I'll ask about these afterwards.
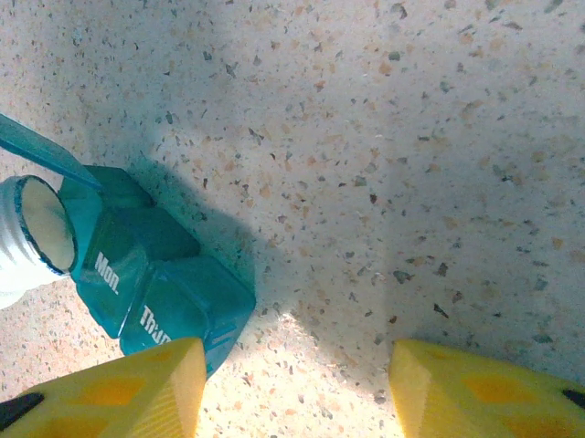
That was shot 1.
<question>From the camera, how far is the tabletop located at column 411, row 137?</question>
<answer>roughly 8.7cm</answer>
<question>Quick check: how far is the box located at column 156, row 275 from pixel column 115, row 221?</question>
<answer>roughly 2.5cm</answer>
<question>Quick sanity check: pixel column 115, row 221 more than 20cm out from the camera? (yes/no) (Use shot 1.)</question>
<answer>no</answer>
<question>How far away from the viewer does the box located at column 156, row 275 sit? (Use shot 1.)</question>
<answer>roughly 10.7cm</answer>
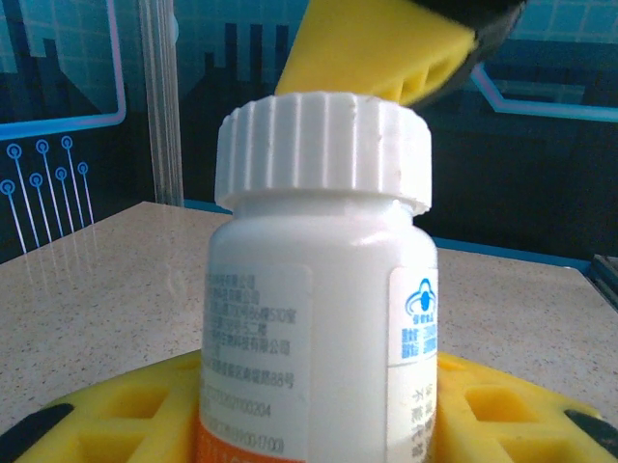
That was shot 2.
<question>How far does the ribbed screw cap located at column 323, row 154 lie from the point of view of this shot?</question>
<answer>roughly 5.5cm</answer>
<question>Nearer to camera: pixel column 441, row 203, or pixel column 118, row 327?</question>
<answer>pixel column 118, row 327</answer>
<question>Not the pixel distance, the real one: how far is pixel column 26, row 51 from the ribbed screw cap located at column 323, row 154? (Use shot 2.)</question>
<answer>roughly 54.4cm</answer>
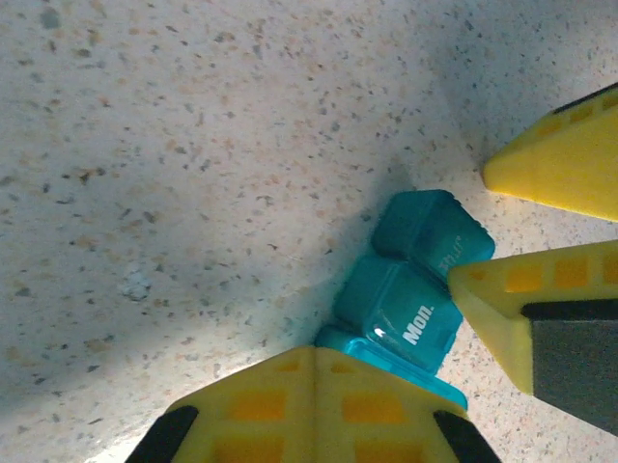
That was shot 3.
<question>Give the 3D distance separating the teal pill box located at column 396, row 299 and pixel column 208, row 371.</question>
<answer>roughly 6.4cm</answer>
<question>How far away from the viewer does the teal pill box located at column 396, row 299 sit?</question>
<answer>roughly 12.2cm</answer>
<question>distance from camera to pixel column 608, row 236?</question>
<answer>roughly 23.0cm</answer>
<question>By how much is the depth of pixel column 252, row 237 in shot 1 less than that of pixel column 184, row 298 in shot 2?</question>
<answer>28.6cm</answer>
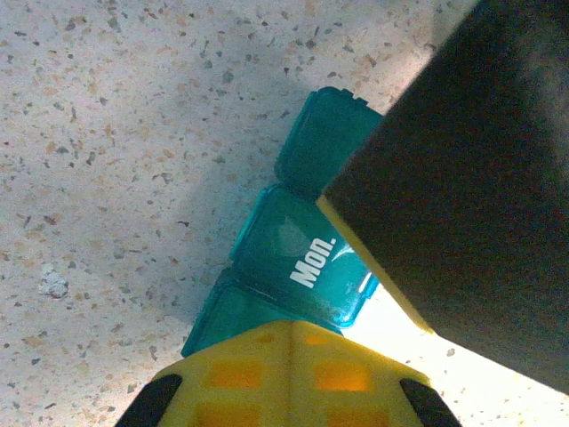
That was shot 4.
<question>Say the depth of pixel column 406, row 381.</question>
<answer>roughly 6.3cm</answer>
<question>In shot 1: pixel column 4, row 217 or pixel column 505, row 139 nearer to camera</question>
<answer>pixel column 505, row 139</answer>
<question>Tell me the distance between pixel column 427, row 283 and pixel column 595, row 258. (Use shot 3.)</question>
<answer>roughly 4.8cm</answer>
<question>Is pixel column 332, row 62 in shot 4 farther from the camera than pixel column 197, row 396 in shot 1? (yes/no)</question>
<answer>yes</answer>
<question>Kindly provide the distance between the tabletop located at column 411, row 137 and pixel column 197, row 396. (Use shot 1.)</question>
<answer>roughly 8.2cm</answer>
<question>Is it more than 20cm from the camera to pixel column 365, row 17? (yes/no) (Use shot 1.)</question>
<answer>no</answer>
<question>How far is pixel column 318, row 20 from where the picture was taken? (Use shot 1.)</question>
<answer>roughly 9.7cm</answer>
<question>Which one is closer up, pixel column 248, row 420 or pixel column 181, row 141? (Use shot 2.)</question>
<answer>pixel column 248, row 420</answer>
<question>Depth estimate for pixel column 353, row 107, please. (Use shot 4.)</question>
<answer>roughly 9.3cm</answer>
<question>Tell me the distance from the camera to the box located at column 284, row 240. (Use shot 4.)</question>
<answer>roughly 9.2cm</answer>
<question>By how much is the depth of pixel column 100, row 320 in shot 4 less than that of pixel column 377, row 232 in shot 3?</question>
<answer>3.5cm</answer>
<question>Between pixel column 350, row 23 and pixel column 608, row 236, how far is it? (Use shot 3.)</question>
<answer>roughly 21.1cm</answer>
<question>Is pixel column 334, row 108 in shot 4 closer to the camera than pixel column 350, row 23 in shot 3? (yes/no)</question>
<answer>yes</answer>
